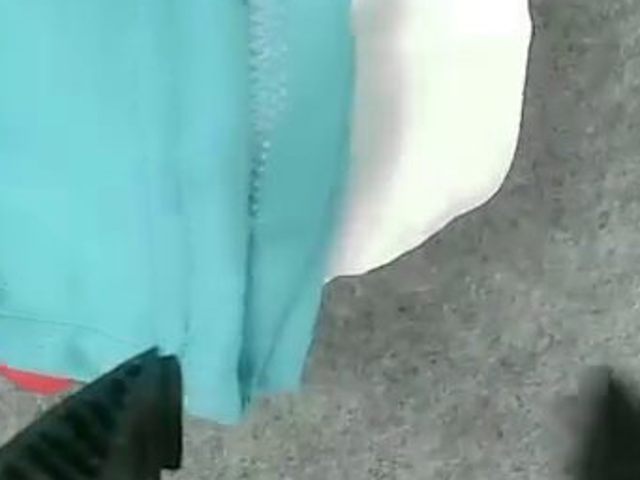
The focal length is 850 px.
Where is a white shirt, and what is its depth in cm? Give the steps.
Location: (436, 72)
Endpoints: (355, 45), (526, 57)
Span in pixels = √((526 − 355)² + (57 − 45)²) = 171 px
Physical span ≈ 3.2 cm
Depth = focal length × physical span / span in pixels = 850 × 3.2 / 171 = 15.9 cm
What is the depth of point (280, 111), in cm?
15.0
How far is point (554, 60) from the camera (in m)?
0.21
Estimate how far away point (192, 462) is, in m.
0.24
